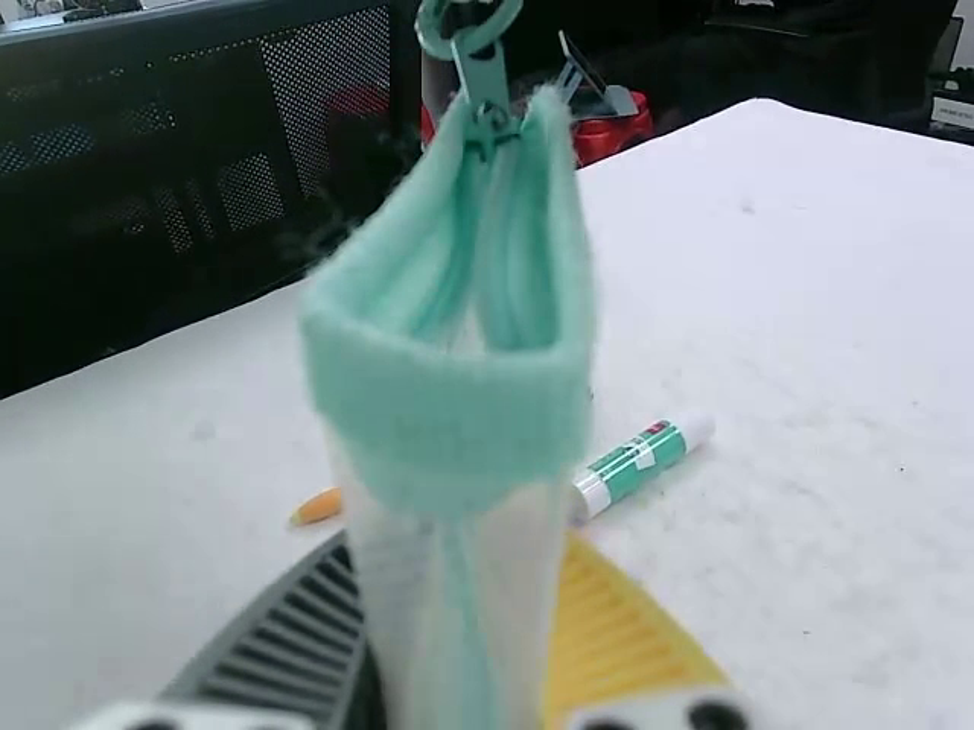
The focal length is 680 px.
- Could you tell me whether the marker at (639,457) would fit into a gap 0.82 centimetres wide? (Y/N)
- N
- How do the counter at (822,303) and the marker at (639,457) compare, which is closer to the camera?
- the marker
